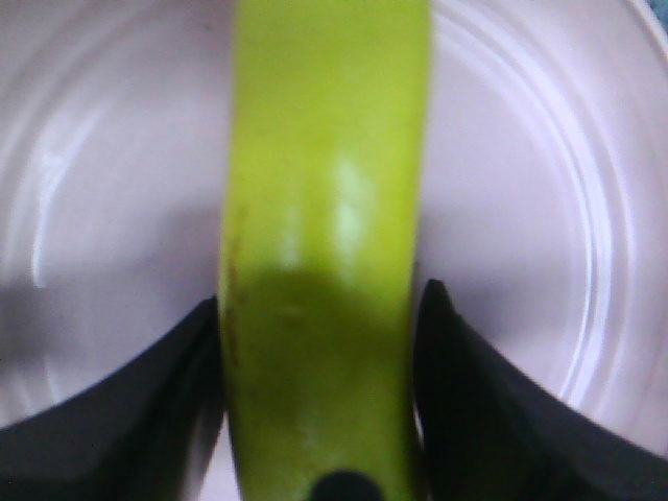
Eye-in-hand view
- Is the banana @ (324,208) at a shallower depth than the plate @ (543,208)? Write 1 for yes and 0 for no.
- 1
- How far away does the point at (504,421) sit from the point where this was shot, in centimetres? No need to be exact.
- 8 centimetres or so.
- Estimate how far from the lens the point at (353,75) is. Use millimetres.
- The camera is 91 millimetres from the point at (353,75).
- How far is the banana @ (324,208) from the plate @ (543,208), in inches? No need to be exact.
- I get 3 inches.
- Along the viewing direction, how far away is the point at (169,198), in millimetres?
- I'd estimate 123 millimetres.
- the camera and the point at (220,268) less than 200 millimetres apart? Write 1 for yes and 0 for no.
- 1
